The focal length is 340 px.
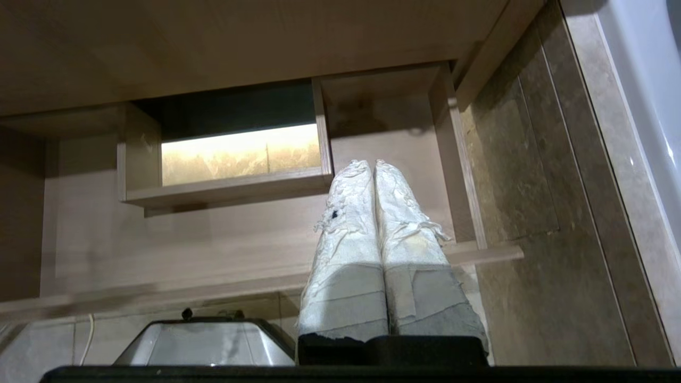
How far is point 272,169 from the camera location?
2.702 feet

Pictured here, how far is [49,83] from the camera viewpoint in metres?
0.55

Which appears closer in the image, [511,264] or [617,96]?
[617,96]

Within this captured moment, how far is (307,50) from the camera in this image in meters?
0.56

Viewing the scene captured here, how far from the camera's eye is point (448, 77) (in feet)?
2.31

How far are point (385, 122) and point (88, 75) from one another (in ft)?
1.90

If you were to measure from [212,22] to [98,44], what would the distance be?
0.552ft

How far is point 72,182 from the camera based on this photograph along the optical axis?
795 mm

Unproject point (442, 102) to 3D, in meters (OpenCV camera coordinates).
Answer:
(0.217, -0.189, 0.732)

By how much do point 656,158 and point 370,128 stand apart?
0.51 meters

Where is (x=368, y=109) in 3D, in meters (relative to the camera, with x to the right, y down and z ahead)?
(0.068, -0.195, 0.821)

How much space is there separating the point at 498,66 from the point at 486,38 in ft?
0.43

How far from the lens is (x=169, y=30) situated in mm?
473

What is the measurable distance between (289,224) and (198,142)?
0.32m

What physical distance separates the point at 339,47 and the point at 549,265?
0.55 m

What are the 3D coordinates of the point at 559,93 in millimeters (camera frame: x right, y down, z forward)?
(349, -155, 541)

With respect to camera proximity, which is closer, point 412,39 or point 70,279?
point 412,39

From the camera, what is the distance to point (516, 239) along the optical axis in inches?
29.35

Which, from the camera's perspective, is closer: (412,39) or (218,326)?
(412,39)

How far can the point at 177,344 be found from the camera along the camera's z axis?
2.416ft

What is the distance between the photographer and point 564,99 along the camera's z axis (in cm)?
53.2
